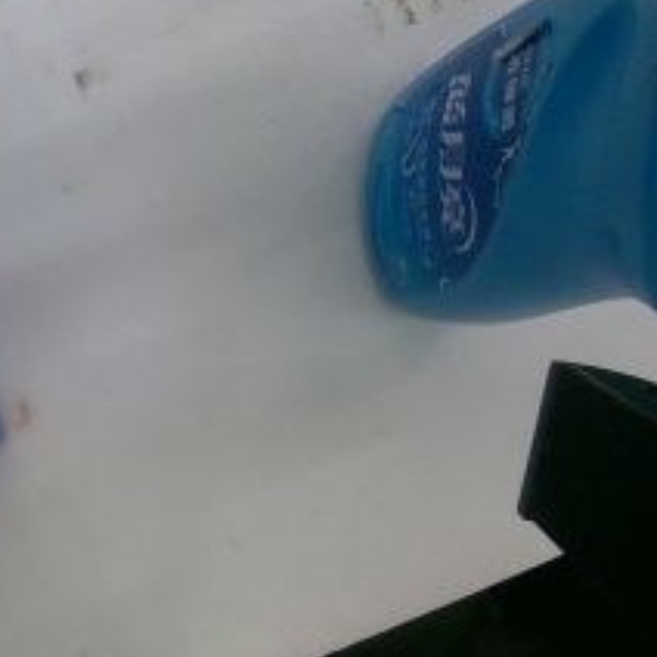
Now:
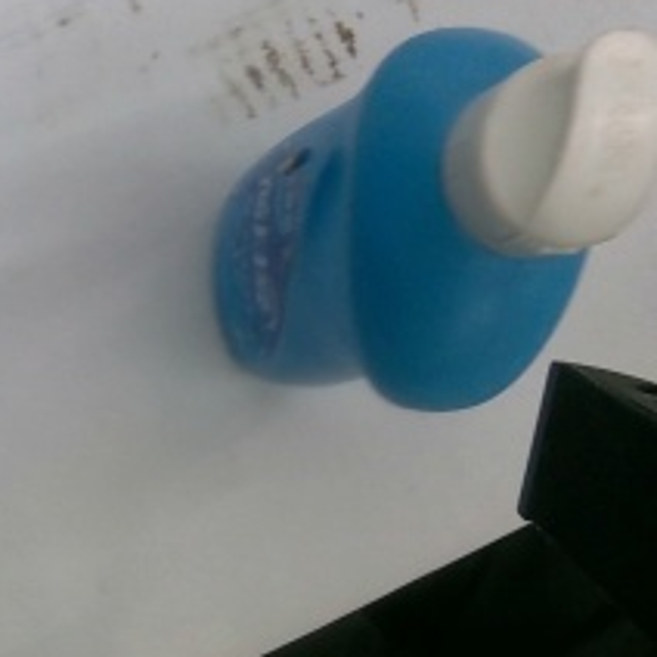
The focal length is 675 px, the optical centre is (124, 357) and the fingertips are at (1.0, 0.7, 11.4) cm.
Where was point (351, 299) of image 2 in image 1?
[643, 187]
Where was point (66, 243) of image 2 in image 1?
[200, 169]
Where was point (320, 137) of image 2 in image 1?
out of view
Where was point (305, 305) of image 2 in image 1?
[530, 212]
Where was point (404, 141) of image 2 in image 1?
out of view
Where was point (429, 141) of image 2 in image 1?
out of view
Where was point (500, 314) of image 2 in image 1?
out of view
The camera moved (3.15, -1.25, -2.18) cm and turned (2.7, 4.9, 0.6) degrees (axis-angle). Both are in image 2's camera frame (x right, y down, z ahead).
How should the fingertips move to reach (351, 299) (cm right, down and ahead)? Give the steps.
In image 1: (643, 187)
Lens distortion: small
Without the rotation = (643, 187) rotated by (-2.7, -4.9, -0.6) degrees = (550, 225)
Disparity in x = 550 − 351 = 199 px
Pixels from centre = 550 − 124 = 426 px
Depth = (focal length × move right − pixels from centre × move ahead) ÷ disparity = (675 × 3.15 − 426 × (-2.18)) ÷ 199 = (2126.25 − (-928.68)) ÷ 199 = 3054.93 ÷ 199 = 15.4 cm
Right of the camera = (x − centre x) × depth ÷ focal length = (351 − 124) × 15.4 ÷ 675 = 5.2 cm
Down from the camera = (y − centre y) × depth ÷ focal length = (299 − 357) × 15.4 ÷ 675 = -1.3 cm
Offset = (right, down, depth) − fingertips = (5.2, -1.3, 15.4) − (1.0, 0.7, 11.4) = (4.2, -2.0, 4.0) cm
Between the fingers? no
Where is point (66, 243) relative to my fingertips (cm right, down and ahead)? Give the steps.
In image 1: (200, 169)
Lens distortion: small
Without the rotation = (200, 169) rotated by (-2.7, -4.9, -0.6) degrees = (140, 203)
Disparity in x = 140 − 66 = 74 px
Pixels from centre = 140 − 124 = 16 px
Depth = (focal length × move right − pixels from centre × move ahead) ÷ disparity = (675 × 3.15 − 16 × (-2.18)) ÷ 74 = (2126.25 − (-34.88)) ÷ 74 = 2161.13 ÷ 74 = 29.2 cm
Right of the camera = (x − centre x) × depth ÷ focal length = (66 − 124) × 29.2 ÷ 675 = -2.5 cm
Down from the camera = (y − centre y) × depth ÷ focal length = (243 − 357) × 29.2 ÷ 675 = -4.9 cm
Offset = (right, down, depth) − fingertips = (-2.5, -4.9, 29.2) − (1.0, 0.7, 11.4) = (-3.5, -5.6, 17.8) cm
Between the fingers? no
